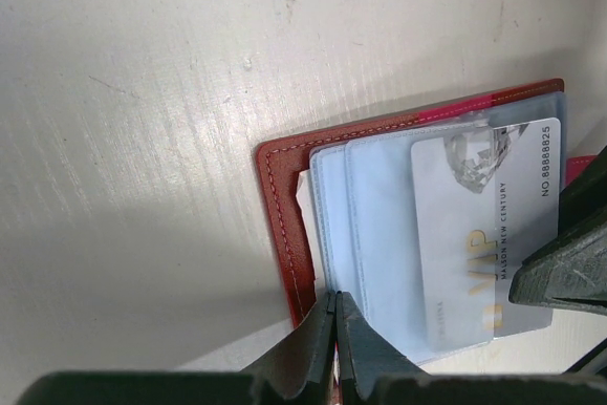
Input: What lateral correction lines the TCP up with the pale VIP card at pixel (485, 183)?
Output: right 5.4 cm
Input: Depth to the pale VIP card, please.
Output: 14.6 cm
